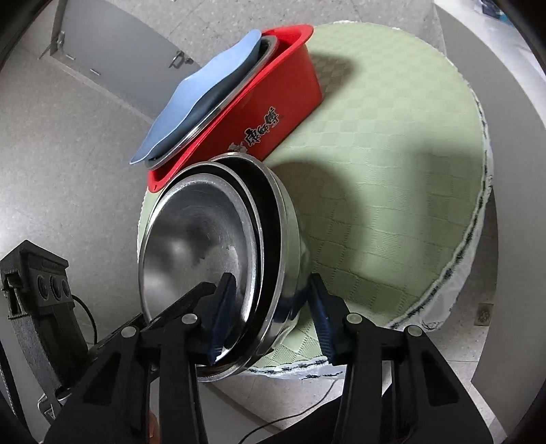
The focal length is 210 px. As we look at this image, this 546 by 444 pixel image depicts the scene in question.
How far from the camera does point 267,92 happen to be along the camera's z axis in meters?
0.146

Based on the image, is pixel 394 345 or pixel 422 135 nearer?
pixel 394 345

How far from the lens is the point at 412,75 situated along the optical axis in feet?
0.437

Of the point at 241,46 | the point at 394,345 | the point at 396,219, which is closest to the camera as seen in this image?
the point at 394,345

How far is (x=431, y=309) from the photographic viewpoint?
3.49 inches

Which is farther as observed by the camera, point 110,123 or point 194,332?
point 110,123

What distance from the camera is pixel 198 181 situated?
0.122 metres

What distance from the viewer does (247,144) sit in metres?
0.182

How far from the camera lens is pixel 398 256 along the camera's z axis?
4.29 inches

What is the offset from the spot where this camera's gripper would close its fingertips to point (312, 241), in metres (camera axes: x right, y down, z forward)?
(0.029, -0.026, 0.019)

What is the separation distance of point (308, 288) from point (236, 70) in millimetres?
154

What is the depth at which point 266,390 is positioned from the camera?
40.54 inches

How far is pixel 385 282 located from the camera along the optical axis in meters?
0.109

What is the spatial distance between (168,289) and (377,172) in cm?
17.4

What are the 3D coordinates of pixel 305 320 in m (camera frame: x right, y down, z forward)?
(0.024, 0.062, 0.130)

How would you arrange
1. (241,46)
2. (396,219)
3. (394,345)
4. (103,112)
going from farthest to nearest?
1. (103,112)
2. (241,46)
3. (396,219)
4. (394,345)

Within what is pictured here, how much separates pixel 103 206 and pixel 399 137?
71.87 inches

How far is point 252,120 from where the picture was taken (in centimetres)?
16.3

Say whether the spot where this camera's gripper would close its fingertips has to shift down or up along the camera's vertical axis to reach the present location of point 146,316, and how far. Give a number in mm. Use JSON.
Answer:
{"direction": "down", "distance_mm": 30}

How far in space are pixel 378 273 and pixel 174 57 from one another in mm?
1386

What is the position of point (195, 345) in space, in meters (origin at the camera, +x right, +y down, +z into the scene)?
(-0.026, 0.041, 0.062)

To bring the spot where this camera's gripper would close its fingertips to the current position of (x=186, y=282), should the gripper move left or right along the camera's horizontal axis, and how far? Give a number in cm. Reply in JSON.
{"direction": "left", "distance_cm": 6.1}

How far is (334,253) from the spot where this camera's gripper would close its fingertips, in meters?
0.046

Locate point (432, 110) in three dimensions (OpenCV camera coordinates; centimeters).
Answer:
(13.3, -9.5, 11.5)

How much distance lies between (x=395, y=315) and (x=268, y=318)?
0.076m

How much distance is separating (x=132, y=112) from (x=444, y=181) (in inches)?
77.88

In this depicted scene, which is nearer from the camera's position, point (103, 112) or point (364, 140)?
point (364, 140)
